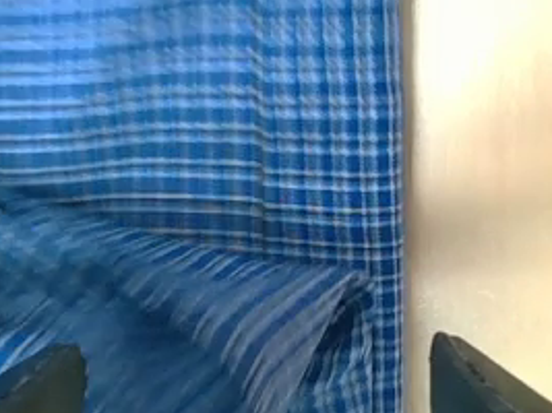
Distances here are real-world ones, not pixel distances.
How far are the spot at pixel <94, 333> and the spot at pixel <453, 385> from each other?
4.1 in
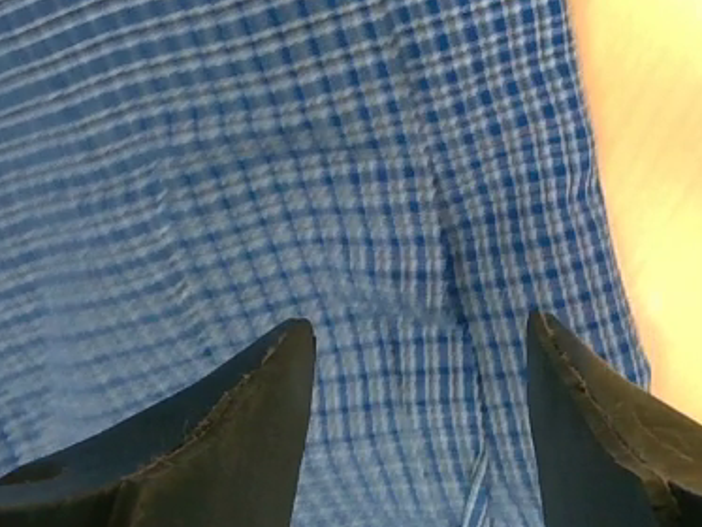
How far are the spot at pixel <674, 143> and the spot at pixel <341, 72> from each other?
3.5 in
